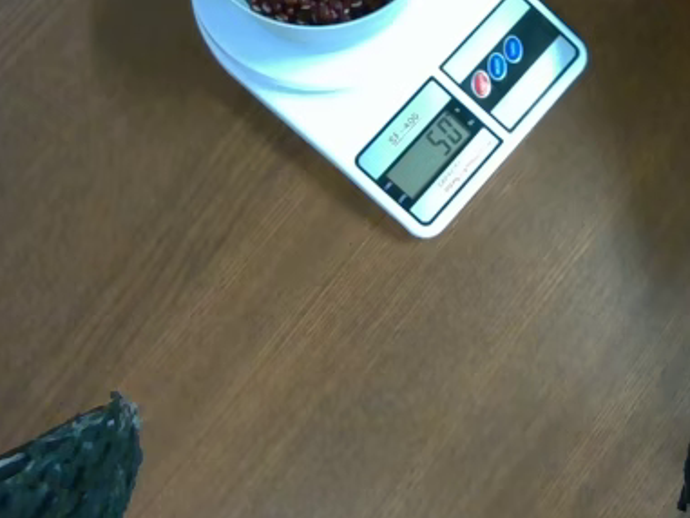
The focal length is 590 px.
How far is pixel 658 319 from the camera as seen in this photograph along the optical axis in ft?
1.055

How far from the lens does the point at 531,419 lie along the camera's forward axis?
0.322 m

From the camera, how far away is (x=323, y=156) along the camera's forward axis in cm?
35.1

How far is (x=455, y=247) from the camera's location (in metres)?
0.337

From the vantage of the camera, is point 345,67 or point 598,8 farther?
point 598,8

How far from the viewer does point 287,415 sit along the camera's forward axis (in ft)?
1.096

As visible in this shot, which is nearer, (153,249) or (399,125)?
(399,125)

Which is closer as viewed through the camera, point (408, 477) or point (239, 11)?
point (239, 11)

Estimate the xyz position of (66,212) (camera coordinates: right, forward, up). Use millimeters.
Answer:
(-159, 361, 27)

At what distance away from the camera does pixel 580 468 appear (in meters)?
0.316

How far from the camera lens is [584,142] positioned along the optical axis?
33.7 cm

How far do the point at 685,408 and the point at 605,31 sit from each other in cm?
23.2

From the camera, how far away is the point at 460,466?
0.322 meters

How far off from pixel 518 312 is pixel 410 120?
0.126 metres

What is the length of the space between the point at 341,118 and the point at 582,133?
0.476 feet

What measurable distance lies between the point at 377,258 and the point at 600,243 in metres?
0.131

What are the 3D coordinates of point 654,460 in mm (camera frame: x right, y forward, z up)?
(174, 313, -114)

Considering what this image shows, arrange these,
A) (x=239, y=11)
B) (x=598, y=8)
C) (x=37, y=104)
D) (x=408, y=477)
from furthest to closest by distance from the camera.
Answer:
(x=37, y=104)
(x=598, y=8)
(x=408, y=477)
(x=239, y=11)

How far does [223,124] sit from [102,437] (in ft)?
0.953

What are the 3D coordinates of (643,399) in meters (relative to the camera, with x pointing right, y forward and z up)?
(0.170, 0.317, -0.080)

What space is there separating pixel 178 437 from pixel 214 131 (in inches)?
6.88

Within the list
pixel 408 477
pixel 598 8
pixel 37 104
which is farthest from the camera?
pixel 37 104

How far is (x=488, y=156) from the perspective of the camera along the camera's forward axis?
326 millimetres
